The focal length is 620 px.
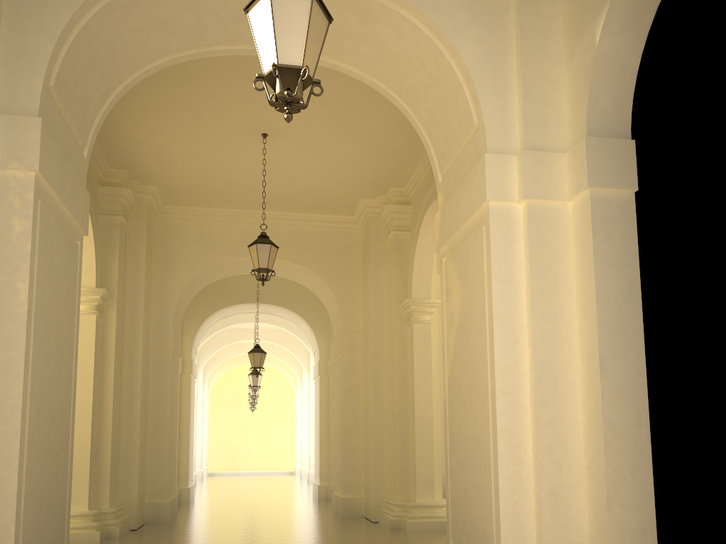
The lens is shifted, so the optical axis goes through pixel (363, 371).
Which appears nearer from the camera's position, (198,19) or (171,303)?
(198,19)

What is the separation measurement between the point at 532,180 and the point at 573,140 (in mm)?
513

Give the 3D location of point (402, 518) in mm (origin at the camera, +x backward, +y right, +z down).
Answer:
(-11484, 728, 2738)

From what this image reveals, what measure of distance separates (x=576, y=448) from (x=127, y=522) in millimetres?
9030

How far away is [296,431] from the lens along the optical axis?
3429cm

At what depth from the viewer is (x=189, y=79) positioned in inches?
340

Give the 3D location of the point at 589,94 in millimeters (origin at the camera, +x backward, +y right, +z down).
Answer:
(-5088, 1856, -2267)

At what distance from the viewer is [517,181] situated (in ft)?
17.5

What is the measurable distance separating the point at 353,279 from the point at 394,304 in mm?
2008

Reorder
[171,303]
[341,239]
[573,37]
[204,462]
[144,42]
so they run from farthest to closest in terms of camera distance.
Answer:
1. [204,462]
2. [341,239]
3. [171,303]
4. [144,42]
5. [573,37]

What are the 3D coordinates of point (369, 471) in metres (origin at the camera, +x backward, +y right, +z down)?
(-12.79, 0.12, 2.07)

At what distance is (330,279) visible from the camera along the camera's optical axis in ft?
45.2

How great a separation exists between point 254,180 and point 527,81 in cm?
751

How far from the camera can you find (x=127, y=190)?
11244 mm

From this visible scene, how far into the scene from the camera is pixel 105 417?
429 inches

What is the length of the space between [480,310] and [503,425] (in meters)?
1.06

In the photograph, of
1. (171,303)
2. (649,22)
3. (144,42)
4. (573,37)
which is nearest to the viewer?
(649,22)

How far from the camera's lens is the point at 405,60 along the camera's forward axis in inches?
240

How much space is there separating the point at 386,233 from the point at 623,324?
846cm

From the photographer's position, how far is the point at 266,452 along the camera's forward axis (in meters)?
39.2

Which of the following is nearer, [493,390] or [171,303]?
[493,390]

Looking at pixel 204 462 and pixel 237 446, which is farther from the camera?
pixel 237 446

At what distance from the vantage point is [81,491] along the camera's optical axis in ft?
34.0
